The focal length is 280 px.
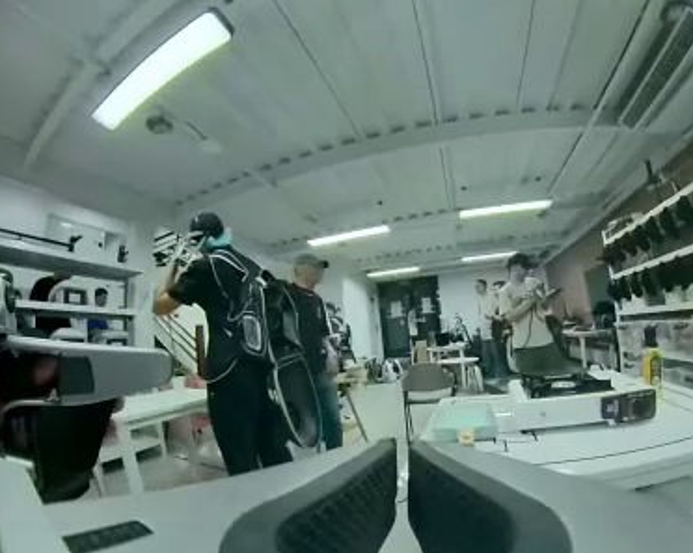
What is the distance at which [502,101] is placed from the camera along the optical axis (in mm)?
2075

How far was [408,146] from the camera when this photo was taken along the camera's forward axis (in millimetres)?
2534

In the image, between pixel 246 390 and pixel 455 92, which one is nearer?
pixel 246 390

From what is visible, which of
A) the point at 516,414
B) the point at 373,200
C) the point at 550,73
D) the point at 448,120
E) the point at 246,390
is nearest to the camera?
the point at 516,414

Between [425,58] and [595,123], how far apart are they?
1.701m

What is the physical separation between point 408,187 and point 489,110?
1572mm

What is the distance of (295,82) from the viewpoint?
2.031 metres

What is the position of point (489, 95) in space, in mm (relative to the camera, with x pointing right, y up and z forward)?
(1167, 1619, 2043)

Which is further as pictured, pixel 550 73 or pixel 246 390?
pixel 550 73

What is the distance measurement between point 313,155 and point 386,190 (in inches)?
47.88

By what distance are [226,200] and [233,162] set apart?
542 mm

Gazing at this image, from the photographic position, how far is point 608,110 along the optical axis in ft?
5.836

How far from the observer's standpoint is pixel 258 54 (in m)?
1.745

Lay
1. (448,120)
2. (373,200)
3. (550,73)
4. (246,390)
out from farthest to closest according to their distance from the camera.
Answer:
(373,200) → (448,120) → (550,73) → (246,390)

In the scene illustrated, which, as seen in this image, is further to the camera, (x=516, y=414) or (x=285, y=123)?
(x=285, y=123)

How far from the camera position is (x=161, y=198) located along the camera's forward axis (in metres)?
3.508

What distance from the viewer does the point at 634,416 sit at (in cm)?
37.1

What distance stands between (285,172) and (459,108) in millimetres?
1878

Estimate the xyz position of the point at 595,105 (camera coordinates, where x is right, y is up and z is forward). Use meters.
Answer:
(2.254, 1.732, 1.826)

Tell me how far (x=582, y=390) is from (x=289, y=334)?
4.185ft

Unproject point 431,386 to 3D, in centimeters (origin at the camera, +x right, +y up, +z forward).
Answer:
(73.1, -97.7, 228.8)

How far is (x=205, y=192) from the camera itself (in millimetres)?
3536

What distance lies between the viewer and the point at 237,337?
1.222 m
